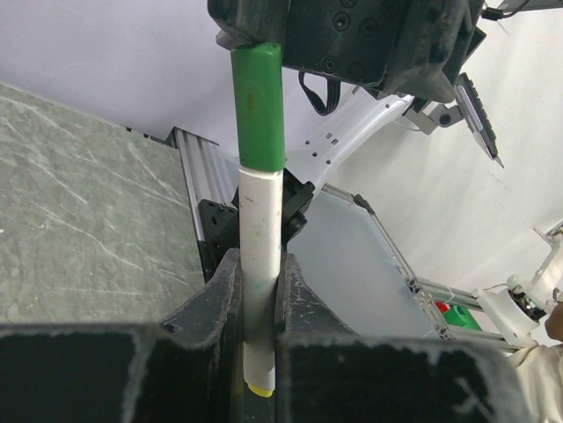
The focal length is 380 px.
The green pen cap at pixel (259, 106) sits 93 mm from the camera.
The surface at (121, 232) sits 439 mm from the camera.
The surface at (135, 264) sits 416 mm from the camera.
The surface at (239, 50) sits 86 mm from the camera.
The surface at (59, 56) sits 550 mm from the camera.
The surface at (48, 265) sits 354 mm from the camera.
